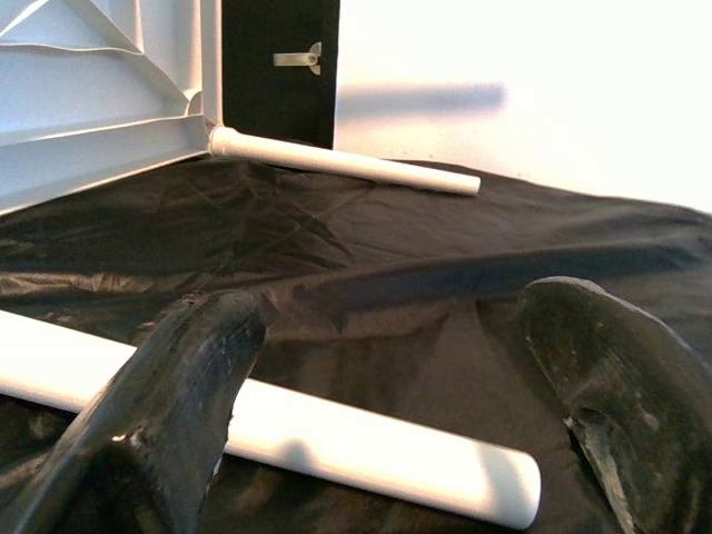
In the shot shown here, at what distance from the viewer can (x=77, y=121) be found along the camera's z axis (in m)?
0.397

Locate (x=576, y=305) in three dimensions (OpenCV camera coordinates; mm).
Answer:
(41, 8, 83)

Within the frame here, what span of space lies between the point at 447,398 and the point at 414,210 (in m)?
0.289

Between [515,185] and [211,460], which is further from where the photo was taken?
[515,185]

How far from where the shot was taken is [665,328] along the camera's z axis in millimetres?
70

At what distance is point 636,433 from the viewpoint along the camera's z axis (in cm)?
6.5

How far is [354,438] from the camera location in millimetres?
182

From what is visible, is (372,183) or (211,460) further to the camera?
(372,183)

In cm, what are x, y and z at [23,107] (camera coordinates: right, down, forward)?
(-25.6, -11.8, 34.8)

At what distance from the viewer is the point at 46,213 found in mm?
387

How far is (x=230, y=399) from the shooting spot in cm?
8.2

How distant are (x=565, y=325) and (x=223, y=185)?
486 millimetres

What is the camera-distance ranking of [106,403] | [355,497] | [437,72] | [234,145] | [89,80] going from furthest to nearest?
[437,72], [234,145], [89,80], [355,497], [106,403]

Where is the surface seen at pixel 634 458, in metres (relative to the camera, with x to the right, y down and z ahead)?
(0.041, 0.029, 0.066)

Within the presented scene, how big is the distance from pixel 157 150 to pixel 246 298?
486 millimetres

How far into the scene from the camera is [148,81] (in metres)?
0.479

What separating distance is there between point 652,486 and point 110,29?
50.8 cm

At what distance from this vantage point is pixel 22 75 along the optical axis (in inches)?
13.54

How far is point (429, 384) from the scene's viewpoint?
0.256m

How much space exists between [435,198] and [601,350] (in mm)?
483

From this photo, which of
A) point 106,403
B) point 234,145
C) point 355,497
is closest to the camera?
point 106,403

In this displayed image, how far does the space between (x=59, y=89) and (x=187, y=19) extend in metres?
0.210

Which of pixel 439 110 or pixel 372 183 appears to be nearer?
pixel 372 183
